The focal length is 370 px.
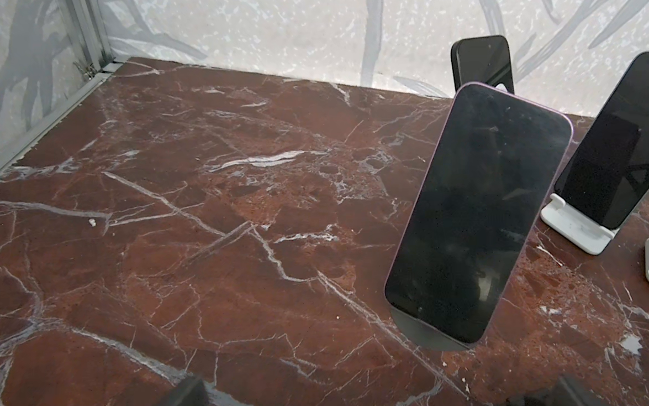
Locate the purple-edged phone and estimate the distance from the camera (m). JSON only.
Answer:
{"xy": [479, 212], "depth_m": 0.218}

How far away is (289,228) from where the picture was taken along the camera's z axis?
1.128 ft

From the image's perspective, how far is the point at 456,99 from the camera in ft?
0.70

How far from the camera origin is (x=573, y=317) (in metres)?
0.29

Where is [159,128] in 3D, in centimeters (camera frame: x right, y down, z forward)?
(-17.6, -7.8, 43.7)

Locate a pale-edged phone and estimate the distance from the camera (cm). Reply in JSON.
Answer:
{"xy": [636, 143], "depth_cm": 30.0}

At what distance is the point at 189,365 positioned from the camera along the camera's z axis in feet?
0.85

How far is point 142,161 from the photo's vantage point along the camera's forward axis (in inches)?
15.65

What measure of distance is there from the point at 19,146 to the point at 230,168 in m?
0.20

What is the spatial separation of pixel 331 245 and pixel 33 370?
0.668 ft

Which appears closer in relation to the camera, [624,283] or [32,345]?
[32,345]

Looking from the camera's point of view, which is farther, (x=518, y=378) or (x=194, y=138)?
(x=194, y=138)

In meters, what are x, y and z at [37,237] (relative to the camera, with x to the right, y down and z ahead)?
(-0.219, 0.024, 0.327)

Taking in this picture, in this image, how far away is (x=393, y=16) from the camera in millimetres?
516

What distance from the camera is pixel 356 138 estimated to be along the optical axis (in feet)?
1.47

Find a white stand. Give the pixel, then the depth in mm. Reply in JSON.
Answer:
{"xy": [576, 223], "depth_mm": 352}

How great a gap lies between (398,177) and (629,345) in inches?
9.81

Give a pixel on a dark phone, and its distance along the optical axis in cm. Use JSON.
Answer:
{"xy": [482, 60], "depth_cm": 29.2}

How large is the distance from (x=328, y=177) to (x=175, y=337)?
195 mm

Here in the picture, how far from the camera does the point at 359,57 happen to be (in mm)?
557

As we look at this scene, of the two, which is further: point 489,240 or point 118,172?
point 118,172
